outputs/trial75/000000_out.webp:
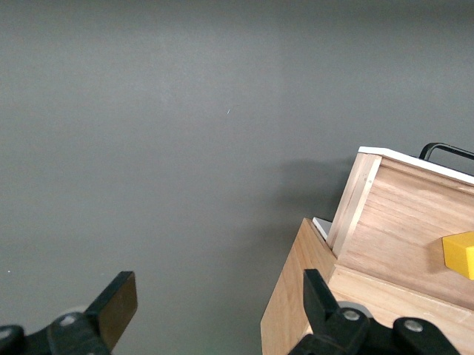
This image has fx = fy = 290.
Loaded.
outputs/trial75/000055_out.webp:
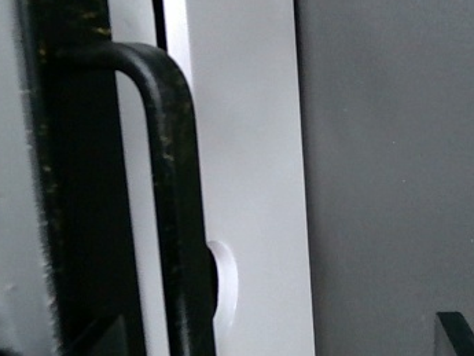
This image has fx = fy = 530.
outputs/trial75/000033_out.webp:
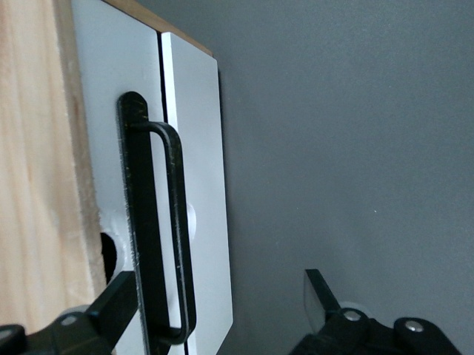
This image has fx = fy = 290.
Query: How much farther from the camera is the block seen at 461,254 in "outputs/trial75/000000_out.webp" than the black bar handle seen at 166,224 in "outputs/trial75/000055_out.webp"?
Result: 27.5 centimetres
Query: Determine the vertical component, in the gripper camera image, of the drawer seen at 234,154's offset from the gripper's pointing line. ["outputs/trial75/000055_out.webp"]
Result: Up by 5.5 centimetres
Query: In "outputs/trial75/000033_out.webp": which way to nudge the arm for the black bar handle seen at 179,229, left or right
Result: Left
